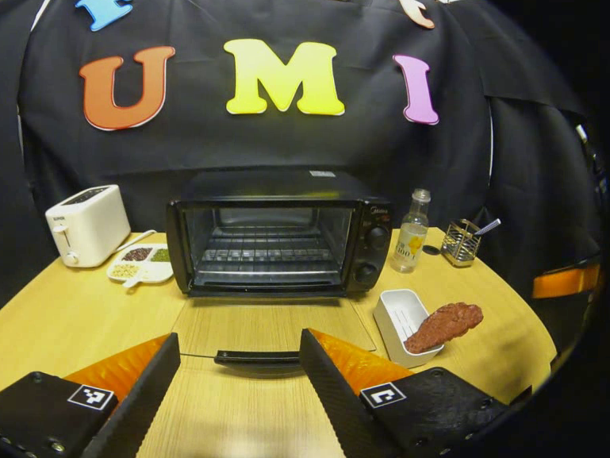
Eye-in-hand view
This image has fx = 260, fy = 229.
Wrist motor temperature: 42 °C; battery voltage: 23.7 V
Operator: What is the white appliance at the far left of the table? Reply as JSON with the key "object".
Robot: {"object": "toaster"}
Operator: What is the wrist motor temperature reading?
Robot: 42 °C
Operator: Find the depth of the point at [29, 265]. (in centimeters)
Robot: 41.2 cm
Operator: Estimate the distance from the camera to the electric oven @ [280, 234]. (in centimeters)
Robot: 52.4 cm
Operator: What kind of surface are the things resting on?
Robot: They are on a light wood-coloured tabletop.
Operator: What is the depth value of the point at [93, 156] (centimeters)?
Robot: 49.0 cm
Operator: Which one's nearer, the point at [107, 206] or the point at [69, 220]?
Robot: the point at [69, 220]
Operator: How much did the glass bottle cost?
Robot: Can't tell from the photo.
